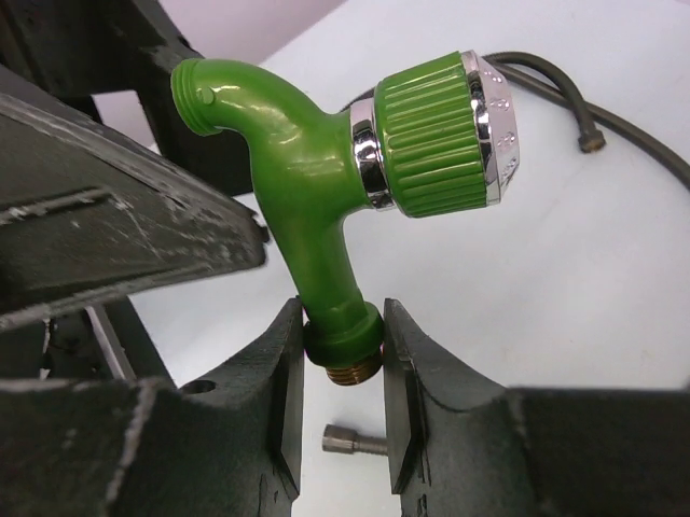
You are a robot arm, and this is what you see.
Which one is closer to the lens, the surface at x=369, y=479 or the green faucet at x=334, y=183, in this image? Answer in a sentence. Between the surface at x=369, y=479 and the green faucet at x=334, y=183, the lens is nearest to the green faucet at x=334, y=183.
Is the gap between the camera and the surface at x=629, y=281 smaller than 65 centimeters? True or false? True.
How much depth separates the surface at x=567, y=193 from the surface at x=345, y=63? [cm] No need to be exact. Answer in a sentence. The extra depth of the surface at x=345, y=63 over the surface at x=567, y=193 is 15 centimeters.
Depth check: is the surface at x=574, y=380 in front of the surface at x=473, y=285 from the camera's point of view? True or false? True.
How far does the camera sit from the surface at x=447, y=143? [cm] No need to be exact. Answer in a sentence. Seen from the camera, the surface at x=447, y=143 lies at a depth of 9 centimeters.
